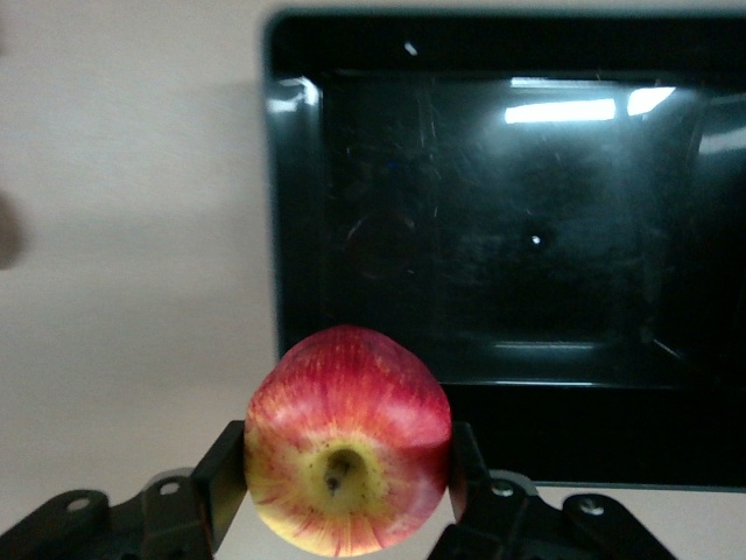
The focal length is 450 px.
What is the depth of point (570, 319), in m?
0.33
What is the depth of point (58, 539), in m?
0.09
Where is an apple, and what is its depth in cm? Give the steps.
Location: (347, 432)
Endpoints: (245, 441), (449, 441)
Apparent size = 449 - 245 = 204 px
Real size ≈ 6.3 cm
Depth = focal length · real size / apparent size = 450 · 6.3 / 204 = 13.9 cm
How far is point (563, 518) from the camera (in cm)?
10.5
